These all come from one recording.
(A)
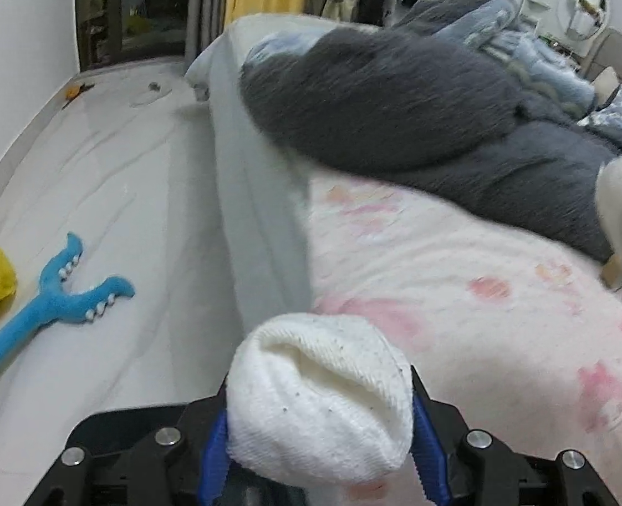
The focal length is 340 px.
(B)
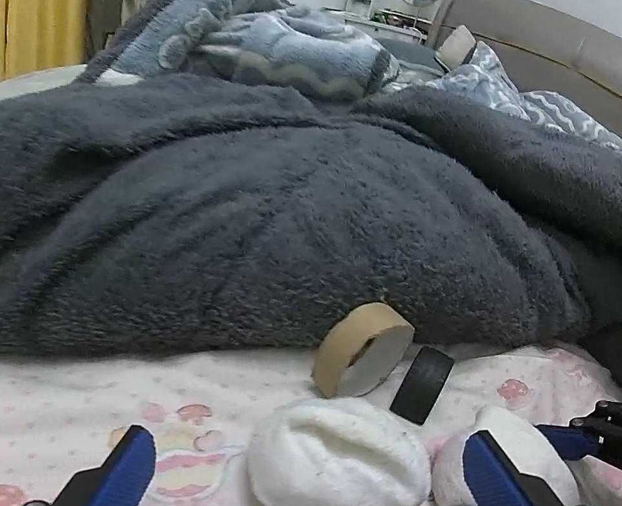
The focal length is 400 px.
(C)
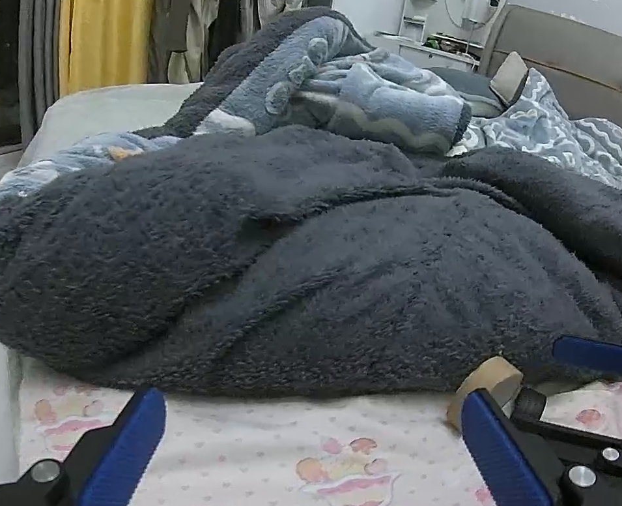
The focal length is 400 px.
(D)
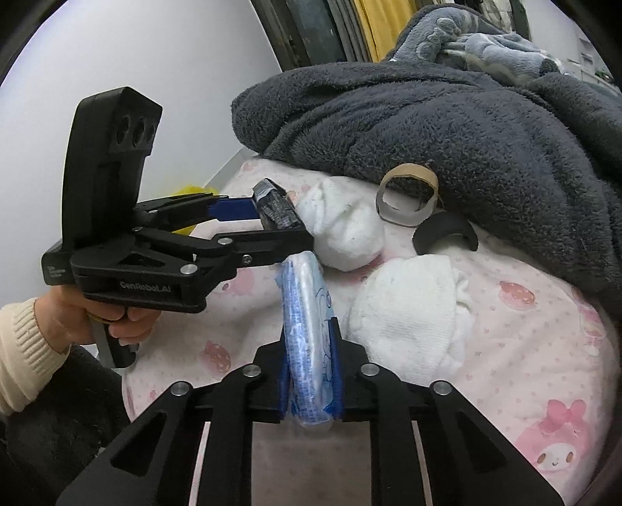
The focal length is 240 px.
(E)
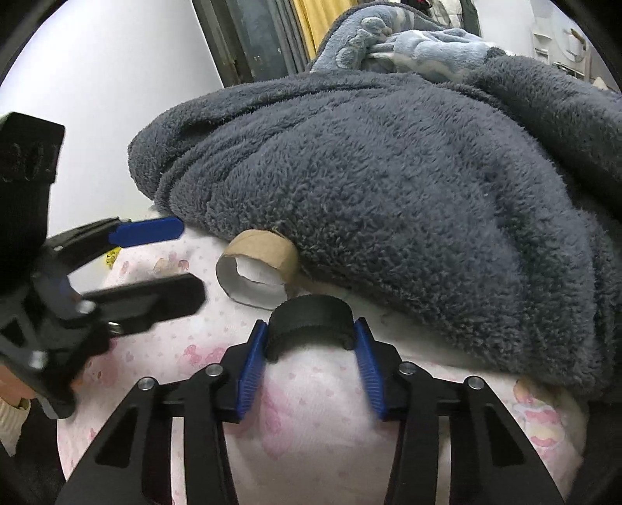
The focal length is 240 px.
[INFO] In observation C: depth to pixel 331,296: 22.8 centimetres
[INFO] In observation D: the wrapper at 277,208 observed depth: 13.7 centimetres
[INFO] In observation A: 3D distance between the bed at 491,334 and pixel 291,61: 24.0 centimetres
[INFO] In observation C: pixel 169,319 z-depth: 20.3 centimetres
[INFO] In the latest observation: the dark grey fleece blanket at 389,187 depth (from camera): 9.1 centimetres
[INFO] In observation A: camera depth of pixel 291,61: 24.1 centimetres
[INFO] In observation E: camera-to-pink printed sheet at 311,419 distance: 9.0 centimetres
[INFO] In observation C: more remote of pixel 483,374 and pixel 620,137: pixel 620,137
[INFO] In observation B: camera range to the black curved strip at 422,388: 18.7 centimetres
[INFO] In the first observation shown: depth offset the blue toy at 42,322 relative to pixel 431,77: 34.7 centimetres
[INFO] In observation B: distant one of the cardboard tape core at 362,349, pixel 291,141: pixel 291,141
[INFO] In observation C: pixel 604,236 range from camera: 29.6 centimetres
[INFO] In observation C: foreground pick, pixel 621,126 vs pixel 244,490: pixel 244,490
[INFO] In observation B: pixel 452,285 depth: 21.0 centimetres
